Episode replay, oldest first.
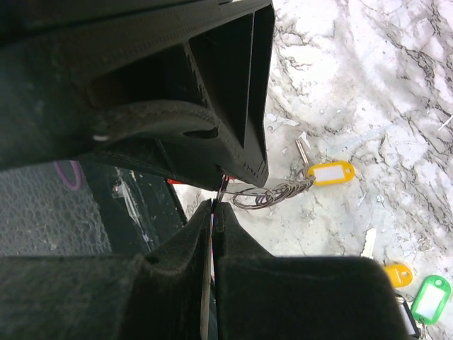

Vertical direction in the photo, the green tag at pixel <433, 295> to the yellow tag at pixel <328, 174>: up.
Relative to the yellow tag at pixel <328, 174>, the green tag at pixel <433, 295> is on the right in the image.
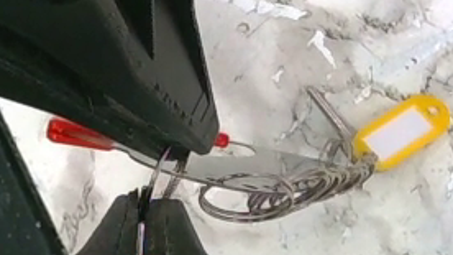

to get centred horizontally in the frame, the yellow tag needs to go left.
